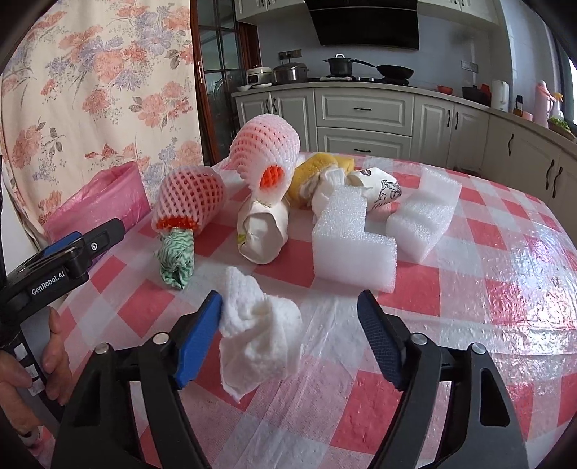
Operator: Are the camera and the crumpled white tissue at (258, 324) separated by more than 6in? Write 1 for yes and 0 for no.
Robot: 0
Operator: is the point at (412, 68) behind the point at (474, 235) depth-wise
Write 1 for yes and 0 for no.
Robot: 1
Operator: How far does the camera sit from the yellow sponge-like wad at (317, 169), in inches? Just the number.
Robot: 9.6
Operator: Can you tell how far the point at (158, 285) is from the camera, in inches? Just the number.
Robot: 8.0
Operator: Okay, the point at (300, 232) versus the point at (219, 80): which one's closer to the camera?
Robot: point at (300, 232)
